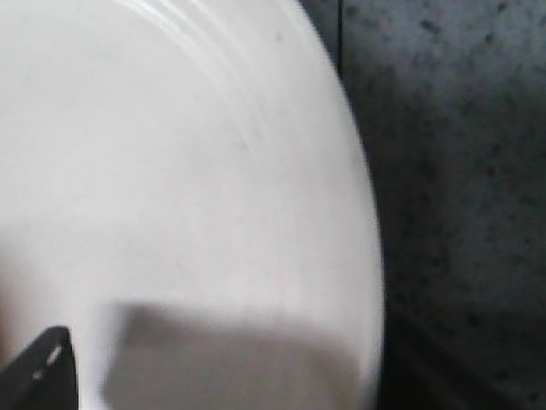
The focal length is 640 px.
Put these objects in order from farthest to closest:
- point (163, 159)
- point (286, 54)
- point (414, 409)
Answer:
point (163, 159) > point (286, 54) > point (414, 409)

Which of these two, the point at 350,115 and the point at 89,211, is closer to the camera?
the point at 350,115

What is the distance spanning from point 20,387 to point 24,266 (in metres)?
0.060

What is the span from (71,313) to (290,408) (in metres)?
0.052

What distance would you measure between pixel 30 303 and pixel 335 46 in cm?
8.8

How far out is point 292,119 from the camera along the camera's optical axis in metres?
0.121

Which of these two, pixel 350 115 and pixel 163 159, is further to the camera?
pixel 163 159

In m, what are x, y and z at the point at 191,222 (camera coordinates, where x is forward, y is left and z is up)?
(0.135, 0.017, -0.004)

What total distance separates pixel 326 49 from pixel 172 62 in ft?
0.113

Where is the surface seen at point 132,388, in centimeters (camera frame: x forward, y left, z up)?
(13.4, 2.9, -3.8)

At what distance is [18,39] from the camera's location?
153mm

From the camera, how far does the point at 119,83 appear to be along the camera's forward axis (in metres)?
0.145

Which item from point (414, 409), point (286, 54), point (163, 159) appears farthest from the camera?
point (163, 159)

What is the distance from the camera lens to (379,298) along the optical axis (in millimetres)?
106

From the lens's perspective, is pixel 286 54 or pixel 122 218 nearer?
pixel 286 54

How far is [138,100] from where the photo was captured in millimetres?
143

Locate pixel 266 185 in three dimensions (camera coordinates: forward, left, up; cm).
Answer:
(12.8, 0.1, 0.4)

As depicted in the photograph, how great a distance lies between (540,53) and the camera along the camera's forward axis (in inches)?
5.32

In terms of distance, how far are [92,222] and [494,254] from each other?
0.084 meters

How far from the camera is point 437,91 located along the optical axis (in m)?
0.137

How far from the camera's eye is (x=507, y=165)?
0.433ft

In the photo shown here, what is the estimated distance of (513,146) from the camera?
0.132 m

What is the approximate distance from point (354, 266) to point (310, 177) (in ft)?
0.063
